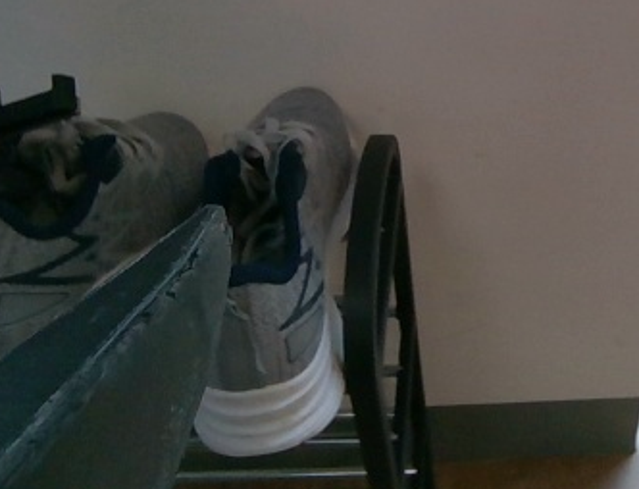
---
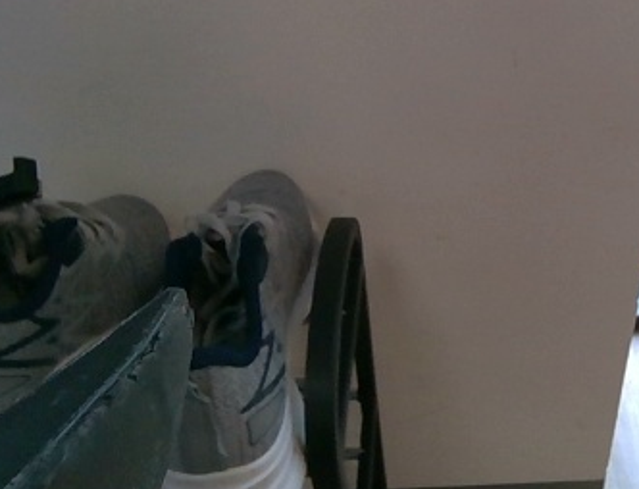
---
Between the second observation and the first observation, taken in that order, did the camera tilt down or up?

Down.

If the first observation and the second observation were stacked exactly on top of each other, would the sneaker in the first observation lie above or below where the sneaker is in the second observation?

Above.

